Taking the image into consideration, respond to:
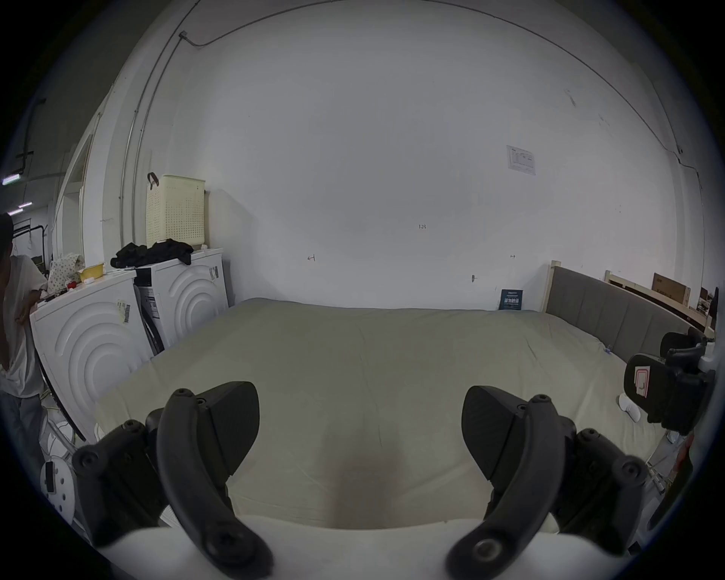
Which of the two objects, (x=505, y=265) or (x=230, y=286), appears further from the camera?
(x=230, y=286)

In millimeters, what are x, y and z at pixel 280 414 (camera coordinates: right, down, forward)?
(-204, 306, 450)

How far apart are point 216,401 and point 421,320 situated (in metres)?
1.02

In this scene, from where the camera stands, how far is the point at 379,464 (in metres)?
0.33

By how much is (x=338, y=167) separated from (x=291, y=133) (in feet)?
1.33

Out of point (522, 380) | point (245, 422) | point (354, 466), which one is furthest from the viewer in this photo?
point (522, 380)

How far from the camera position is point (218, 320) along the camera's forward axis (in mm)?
923

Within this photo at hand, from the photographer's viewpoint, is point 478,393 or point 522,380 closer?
point 478,393

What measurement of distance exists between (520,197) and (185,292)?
2.00 m

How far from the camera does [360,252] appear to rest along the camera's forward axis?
1.21 metres

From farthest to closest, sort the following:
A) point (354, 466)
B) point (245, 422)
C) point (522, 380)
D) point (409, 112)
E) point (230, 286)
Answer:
point (230, 286) > point (409, 112) > point (522, 380) > point (354, 466) > point (245, 422)

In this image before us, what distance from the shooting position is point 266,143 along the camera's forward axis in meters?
1.07

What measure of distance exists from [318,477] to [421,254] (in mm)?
1121

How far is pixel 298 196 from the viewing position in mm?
1158

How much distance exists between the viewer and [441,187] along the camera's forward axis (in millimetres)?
1065

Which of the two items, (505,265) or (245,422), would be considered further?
(505,265)

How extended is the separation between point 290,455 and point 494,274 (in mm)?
1332

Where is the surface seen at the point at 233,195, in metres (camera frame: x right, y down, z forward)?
(-0.873, -0.643, 1.187)

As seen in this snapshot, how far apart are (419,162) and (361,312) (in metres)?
0.90

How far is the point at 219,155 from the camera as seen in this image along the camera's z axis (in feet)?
3.63

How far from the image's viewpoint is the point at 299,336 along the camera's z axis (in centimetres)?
83.9

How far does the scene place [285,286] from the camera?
4.301 ft

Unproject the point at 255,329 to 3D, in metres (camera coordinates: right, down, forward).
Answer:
(-0.478, 0.174, 0.865)
